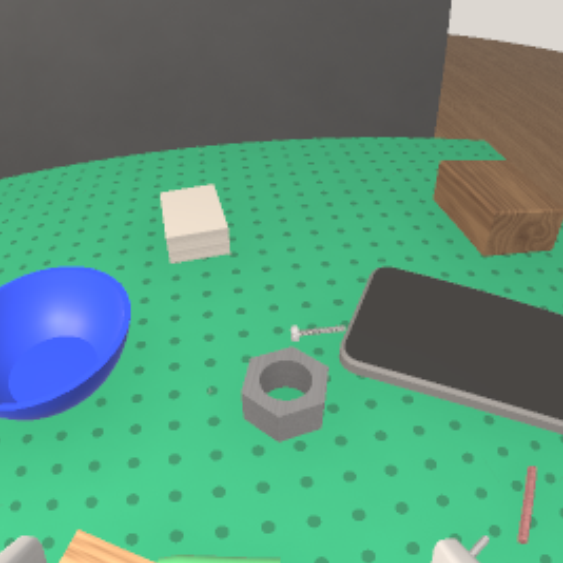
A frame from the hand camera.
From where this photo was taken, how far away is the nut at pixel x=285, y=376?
21 cm.

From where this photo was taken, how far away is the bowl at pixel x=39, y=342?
23 cm.

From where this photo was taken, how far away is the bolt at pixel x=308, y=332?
24 cm.

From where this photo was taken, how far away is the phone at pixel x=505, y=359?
22 cm.

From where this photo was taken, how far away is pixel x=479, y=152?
42 cm.

